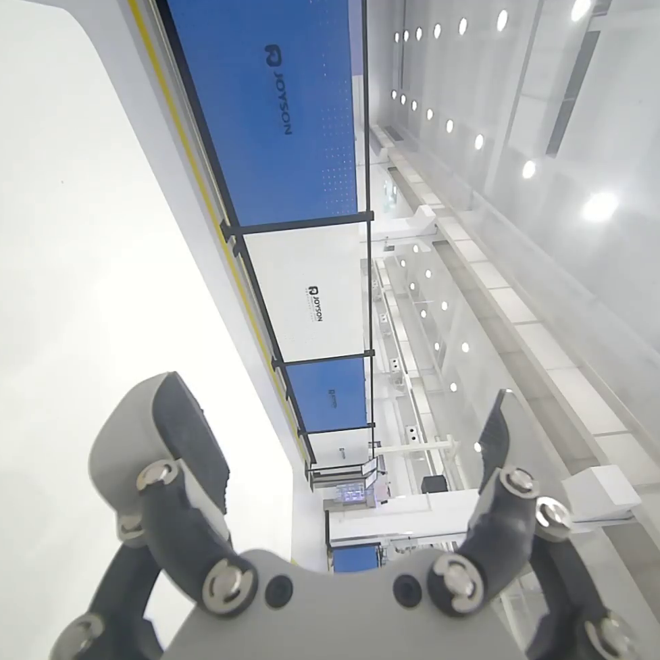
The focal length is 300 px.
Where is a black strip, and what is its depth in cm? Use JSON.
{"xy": [359, 217], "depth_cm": 166.6}
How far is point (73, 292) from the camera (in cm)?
20.7
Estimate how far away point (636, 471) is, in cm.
304.5
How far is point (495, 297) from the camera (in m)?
4.423
